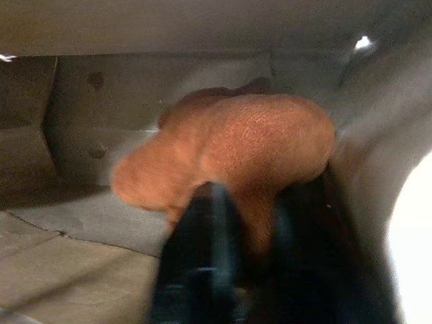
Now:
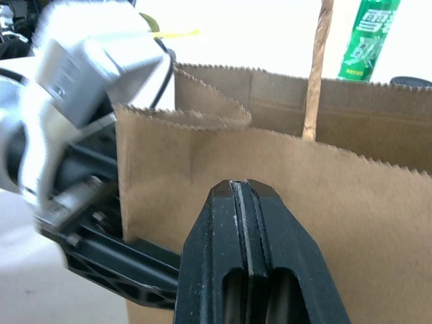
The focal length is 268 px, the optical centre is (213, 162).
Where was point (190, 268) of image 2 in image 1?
on the gripper
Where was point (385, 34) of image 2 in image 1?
out of view
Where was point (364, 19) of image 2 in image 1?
out of view
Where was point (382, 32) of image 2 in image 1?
out of view
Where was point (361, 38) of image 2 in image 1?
out of view
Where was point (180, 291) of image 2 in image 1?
on the gripper
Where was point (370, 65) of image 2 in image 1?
out of view
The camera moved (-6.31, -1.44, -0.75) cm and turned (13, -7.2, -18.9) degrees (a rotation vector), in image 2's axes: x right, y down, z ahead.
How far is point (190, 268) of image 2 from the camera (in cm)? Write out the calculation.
Same point in image 1: it moves with the camera, so can't triangulate
Depth ≈ 5.8 cm
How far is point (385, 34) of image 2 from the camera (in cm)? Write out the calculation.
Same point in image 1: out of view, so can't triangulate
Depth ≈ 39.5 cm
